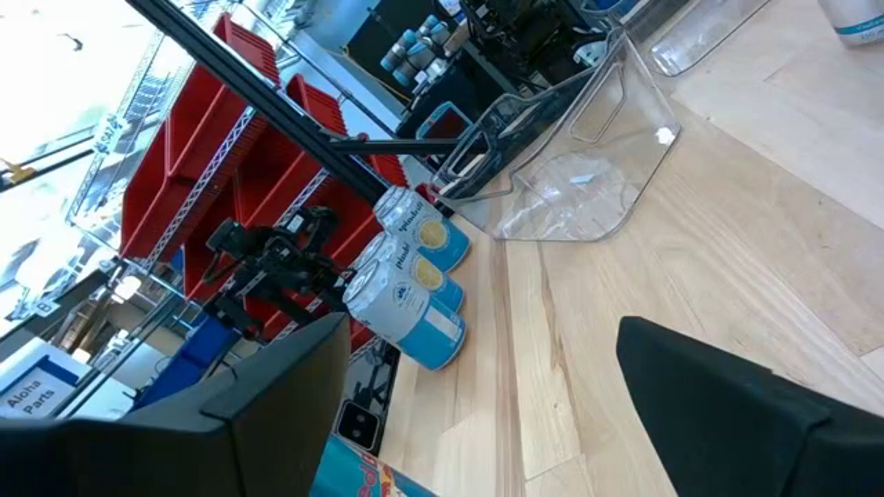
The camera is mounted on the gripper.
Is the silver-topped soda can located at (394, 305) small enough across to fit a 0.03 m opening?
No
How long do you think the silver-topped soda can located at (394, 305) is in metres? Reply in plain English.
At its longest, the silver-topped soda can located at (394, 305) measures roughly 0.126 m.
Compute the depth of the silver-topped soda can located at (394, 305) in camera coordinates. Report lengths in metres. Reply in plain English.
The range from the camera to the silver-topped soda can located at (394, 305) is 0.428 m.
